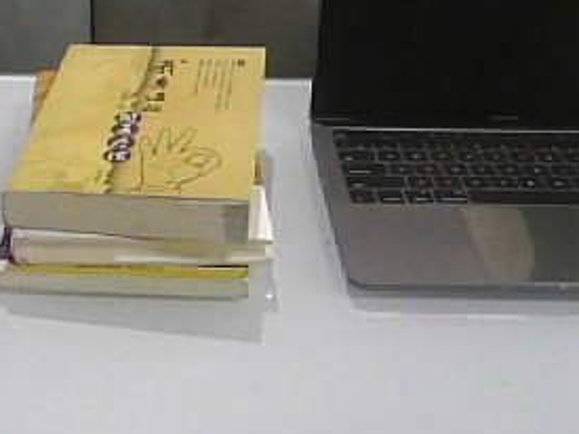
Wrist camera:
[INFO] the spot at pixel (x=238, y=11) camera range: 110.1 centimetres
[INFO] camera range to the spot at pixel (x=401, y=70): 79.8 centimetres
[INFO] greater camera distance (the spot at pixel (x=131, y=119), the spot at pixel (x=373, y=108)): the spot at pixel (x=373, y=108)
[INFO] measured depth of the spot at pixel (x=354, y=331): 60.7 centimetres
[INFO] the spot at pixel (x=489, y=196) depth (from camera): 73.0 centimetres
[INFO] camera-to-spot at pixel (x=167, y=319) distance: 59.9 centimetres
